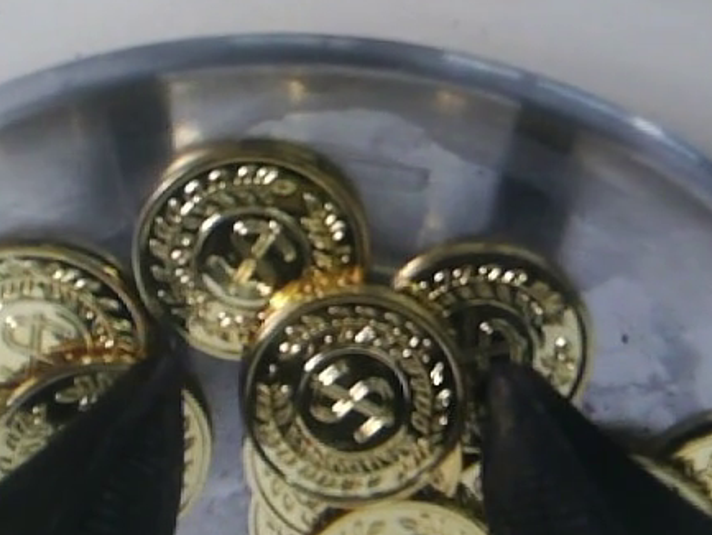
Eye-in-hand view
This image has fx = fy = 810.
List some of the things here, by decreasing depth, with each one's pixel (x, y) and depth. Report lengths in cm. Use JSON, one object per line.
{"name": "gold coin", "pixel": [301, 511], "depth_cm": 12.9}
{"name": "gold coin", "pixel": [499, 300], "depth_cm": 12.5}
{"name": "gold coin", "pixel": [351, 395], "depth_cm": 12.3}
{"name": "gold coin", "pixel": [227, 226], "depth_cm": 11.8}

